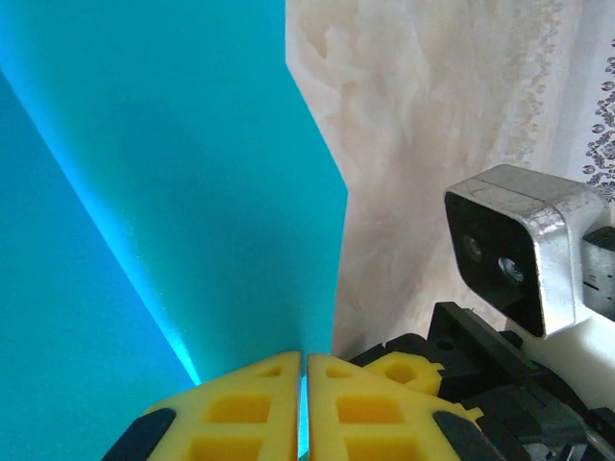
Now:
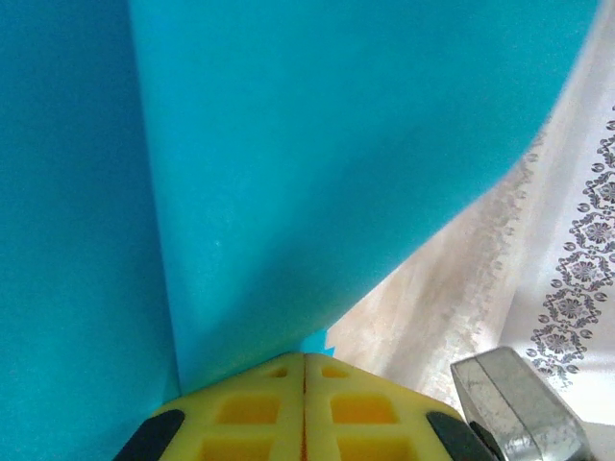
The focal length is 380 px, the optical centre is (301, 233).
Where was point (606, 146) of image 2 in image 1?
[594, 148]
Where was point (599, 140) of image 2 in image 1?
[586, 144]
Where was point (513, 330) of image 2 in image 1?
hidden
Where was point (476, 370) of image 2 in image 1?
moved
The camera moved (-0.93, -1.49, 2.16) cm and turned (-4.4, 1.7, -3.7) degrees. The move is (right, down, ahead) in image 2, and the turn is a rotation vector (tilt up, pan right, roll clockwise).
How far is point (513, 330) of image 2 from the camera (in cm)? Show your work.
In image 1: hidden, so can't triangulate
Depth by eye ≈ 60.7 cm
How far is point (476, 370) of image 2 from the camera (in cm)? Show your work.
In image 1: it moved, so can't triangulate
Depth by eye ≈ 13.3 cm
